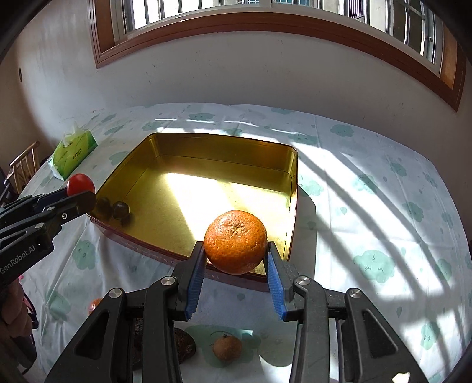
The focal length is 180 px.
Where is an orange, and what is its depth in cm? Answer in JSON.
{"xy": [235, 236], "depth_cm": 10.2}
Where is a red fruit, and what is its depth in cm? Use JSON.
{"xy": [80, 183], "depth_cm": 11.6}
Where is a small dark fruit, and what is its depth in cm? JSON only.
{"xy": [121, 211], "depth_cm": 20.9}
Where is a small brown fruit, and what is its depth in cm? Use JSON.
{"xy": [227, 348], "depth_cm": 11.0}
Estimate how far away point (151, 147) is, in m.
0.276
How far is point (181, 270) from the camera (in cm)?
8.6
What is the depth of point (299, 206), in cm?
22.6
